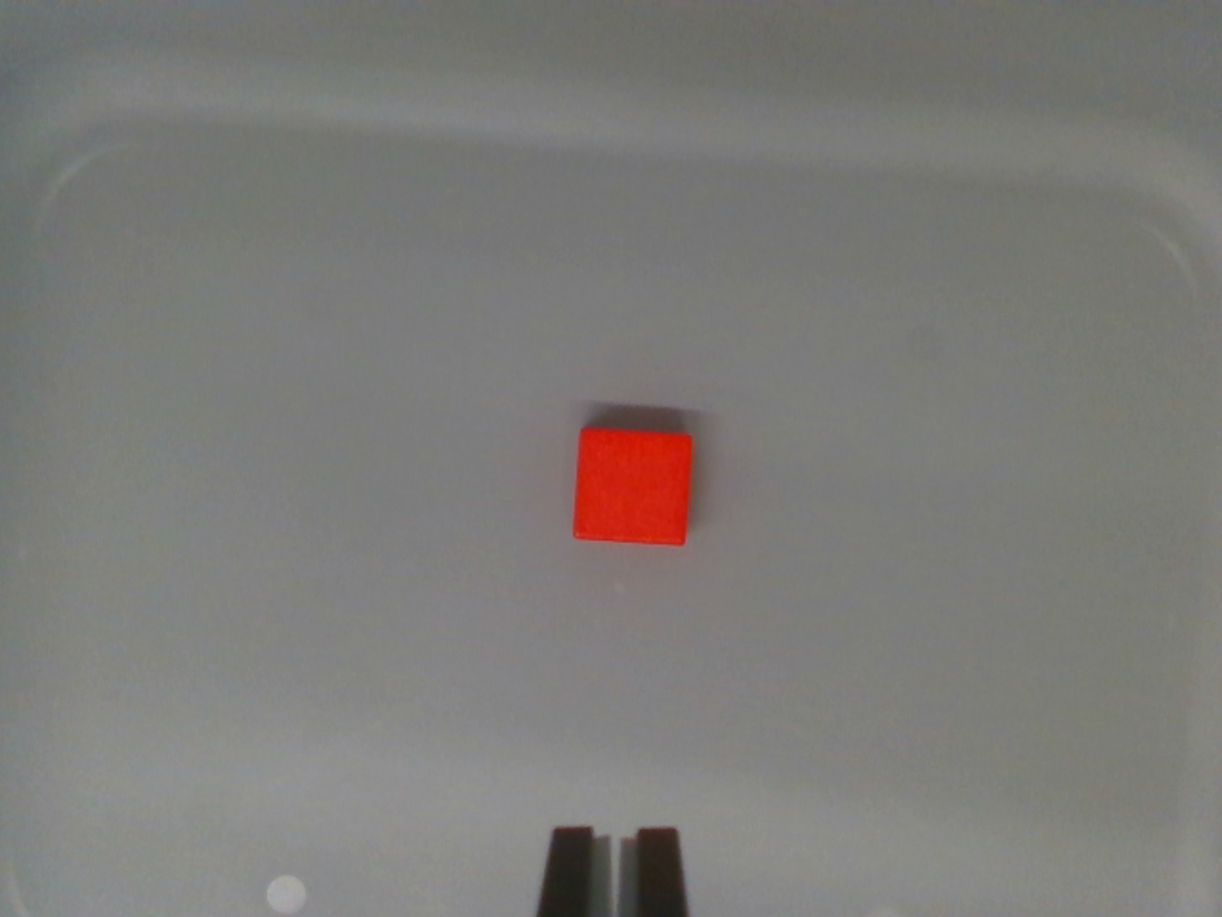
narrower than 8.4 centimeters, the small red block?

yes

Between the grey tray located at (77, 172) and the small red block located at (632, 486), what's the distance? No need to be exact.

Roughly 25 centimeters.

